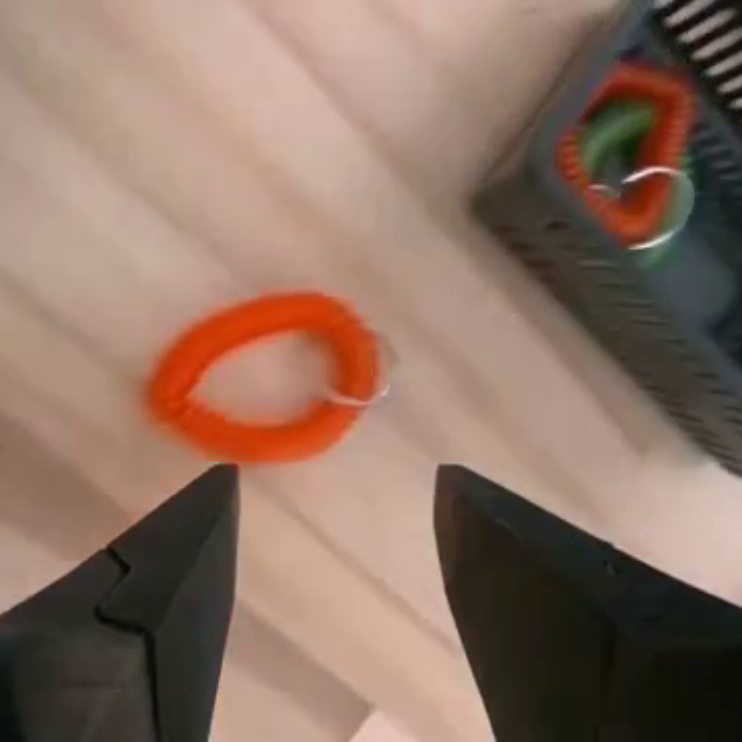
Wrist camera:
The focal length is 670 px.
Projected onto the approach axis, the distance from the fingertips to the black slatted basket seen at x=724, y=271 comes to 122 millimeters.
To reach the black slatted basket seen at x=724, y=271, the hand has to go right.
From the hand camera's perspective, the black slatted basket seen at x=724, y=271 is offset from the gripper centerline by 11 millimeters up.
